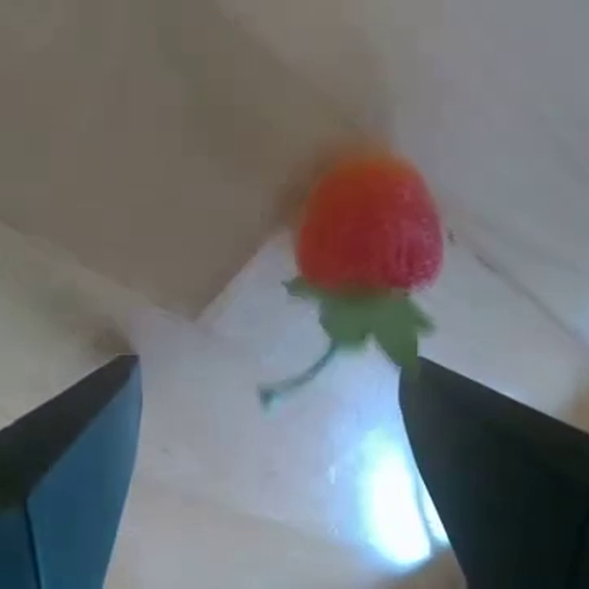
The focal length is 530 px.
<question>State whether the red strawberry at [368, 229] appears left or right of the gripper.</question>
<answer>right</answer>
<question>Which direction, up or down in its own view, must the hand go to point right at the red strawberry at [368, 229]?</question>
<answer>up</answer>
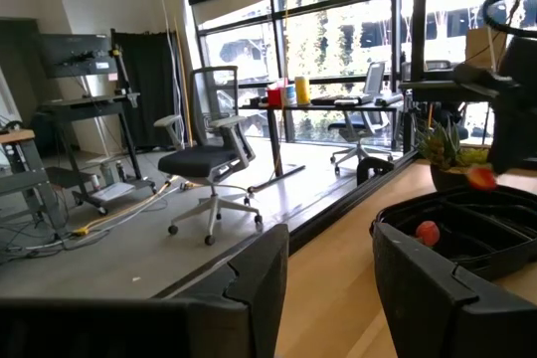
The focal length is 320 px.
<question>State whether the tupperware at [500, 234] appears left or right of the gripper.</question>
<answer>right</answer>
